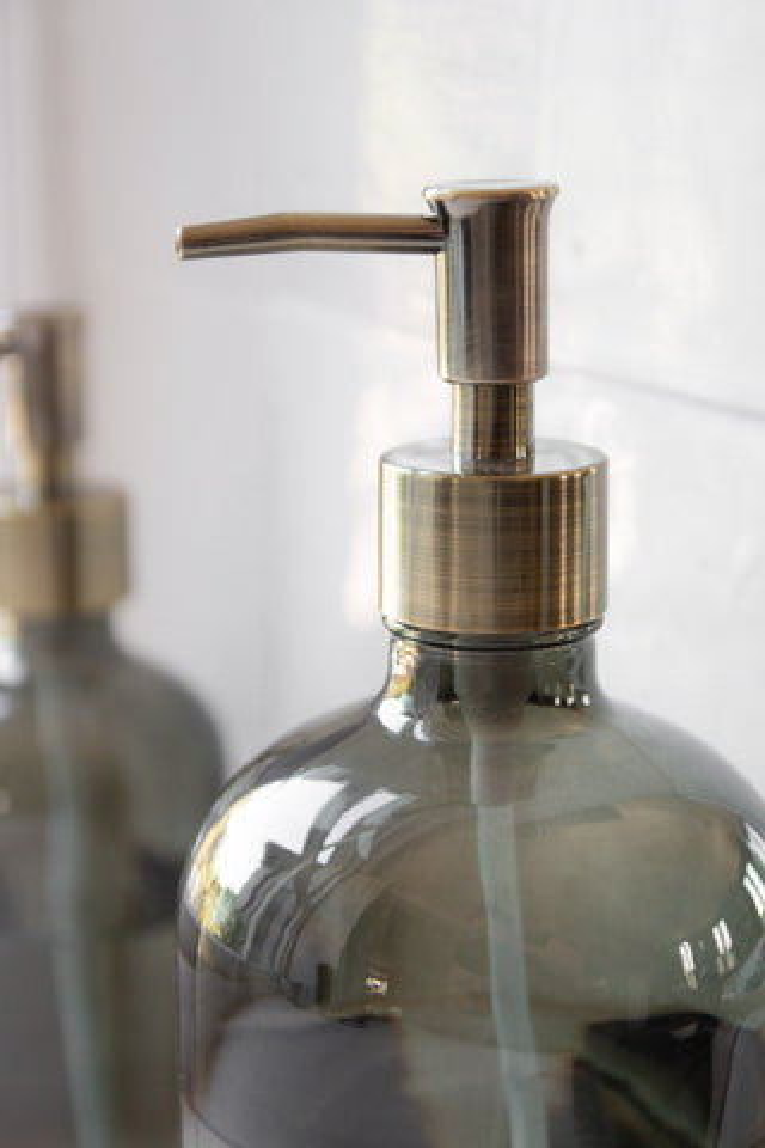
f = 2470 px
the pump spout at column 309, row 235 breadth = 5 mm.
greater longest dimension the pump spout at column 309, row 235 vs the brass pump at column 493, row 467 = The brass pump.
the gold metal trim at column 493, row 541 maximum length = 33 mm.
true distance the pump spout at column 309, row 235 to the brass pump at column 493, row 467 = 45 mm.
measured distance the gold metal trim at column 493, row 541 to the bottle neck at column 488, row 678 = 25 mm.
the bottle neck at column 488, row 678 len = 32 mm.
